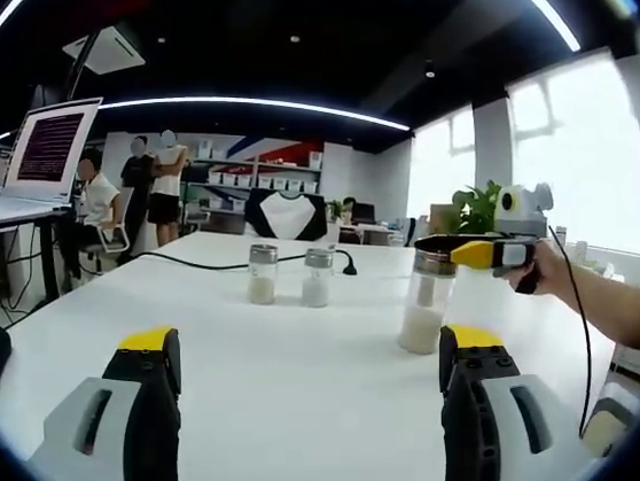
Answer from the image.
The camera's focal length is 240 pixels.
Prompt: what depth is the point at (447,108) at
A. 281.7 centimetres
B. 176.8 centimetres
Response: A.

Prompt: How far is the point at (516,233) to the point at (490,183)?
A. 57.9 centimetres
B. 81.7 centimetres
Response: B.

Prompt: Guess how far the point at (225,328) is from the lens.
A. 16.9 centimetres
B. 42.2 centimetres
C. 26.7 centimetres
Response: C.

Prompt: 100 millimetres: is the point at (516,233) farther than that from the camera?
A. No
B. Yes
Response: B.

